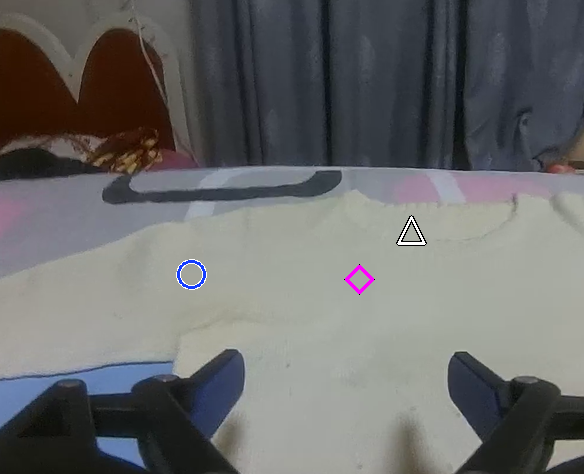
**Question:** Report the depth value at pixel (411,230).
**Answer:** About 32.3 cm.

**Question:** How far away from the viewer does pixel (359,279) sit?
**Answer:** About 27.7 cm.

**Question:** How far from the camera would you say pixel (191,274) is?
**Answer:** About 29.8 cm.

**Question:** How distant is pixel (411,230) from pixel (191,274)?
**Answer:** About 16.5 cm.

